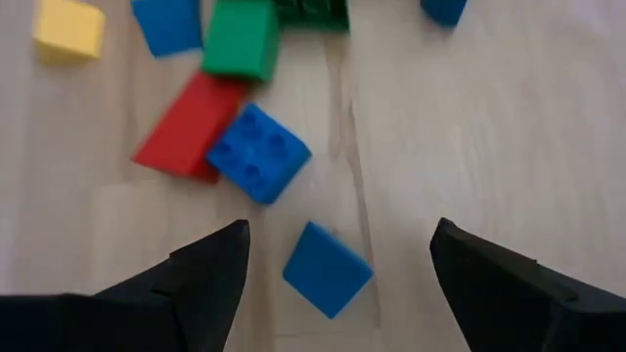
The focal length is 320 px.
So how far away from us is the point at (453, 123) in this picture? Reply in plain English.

Looks like 5.6 in.

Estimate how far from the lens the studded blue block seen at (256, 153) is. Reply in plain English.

Looks like 5.5 in.

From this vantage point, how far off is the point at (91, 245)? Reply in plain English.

Roughly 6.4 in from the viewpoint.

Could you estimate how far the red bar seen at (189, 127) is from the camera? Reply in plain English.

5.9 in.

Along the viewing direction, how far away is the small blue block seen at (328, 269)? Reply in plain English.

Depth: 5.3 in.

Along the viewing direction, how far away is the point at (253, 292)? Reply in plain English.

Maybe 5.6 in.

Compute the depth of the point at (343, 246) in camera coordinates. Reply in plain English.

5.3 in or so.

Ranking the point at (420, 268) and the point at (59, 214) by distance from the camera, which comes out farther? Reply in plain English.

The point at (59, 214) is further away.

